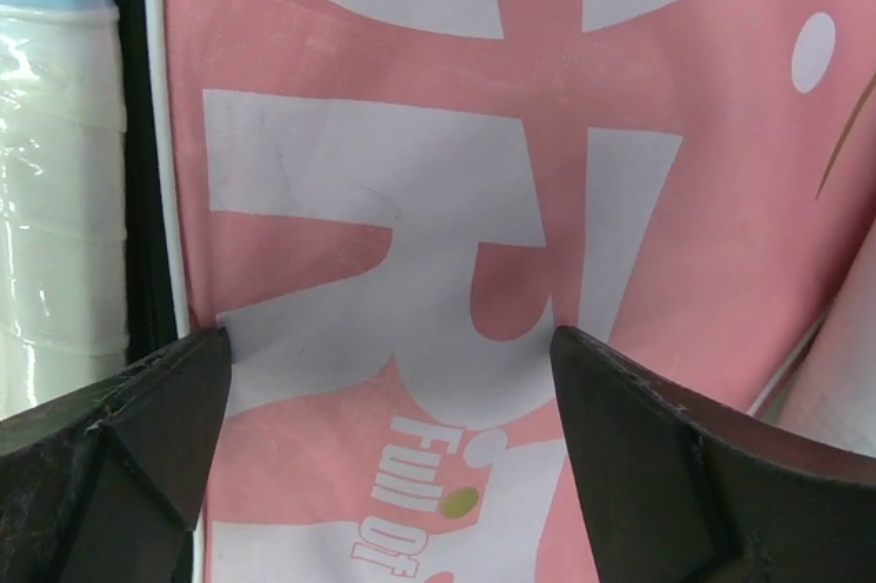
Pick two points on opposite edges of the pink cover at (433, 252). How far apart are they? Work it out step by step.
True size ≈ 16.6 cm
Opposite edges: (185, 252), (851, 252)
Size in the image = 851 − 185 = 666 px
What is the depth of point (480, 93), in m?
0.122
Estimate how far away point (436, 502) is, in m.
0.165
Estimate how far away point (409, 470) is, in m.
0.160
